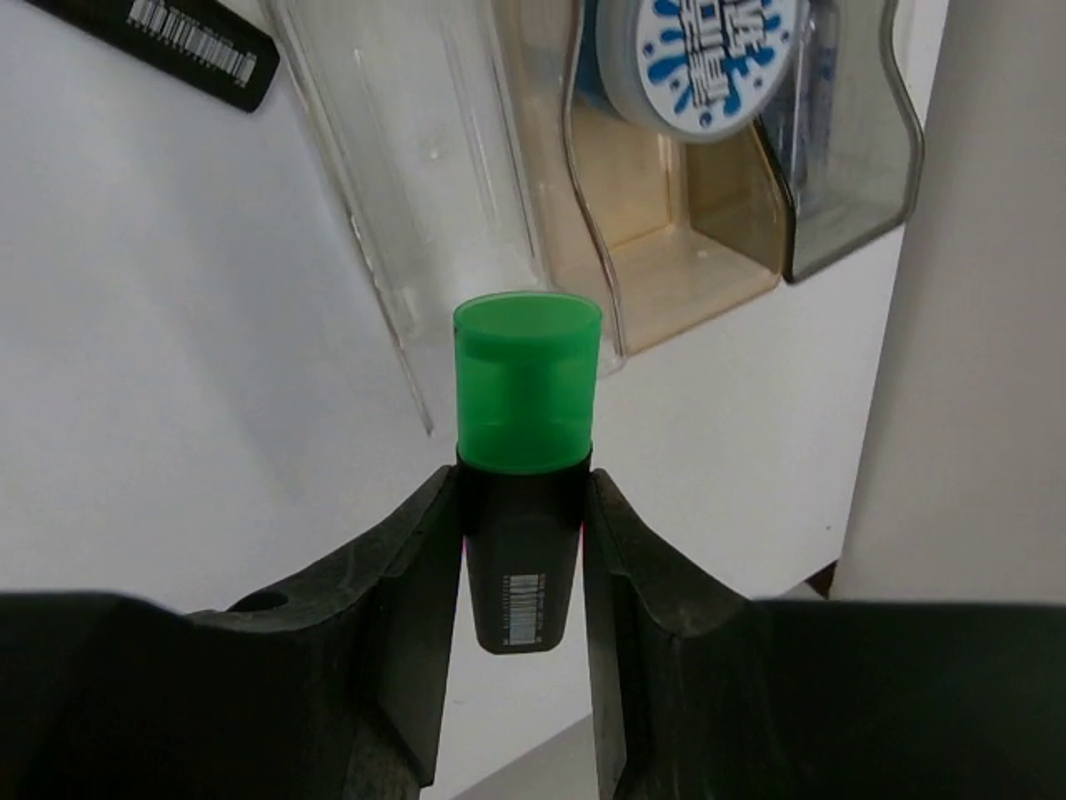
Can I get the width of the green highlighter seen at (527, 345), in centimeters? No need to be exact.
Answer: About 3 centimeters
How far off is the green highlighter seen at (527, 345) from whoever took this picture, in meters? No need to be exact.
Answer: About 0.12 meters
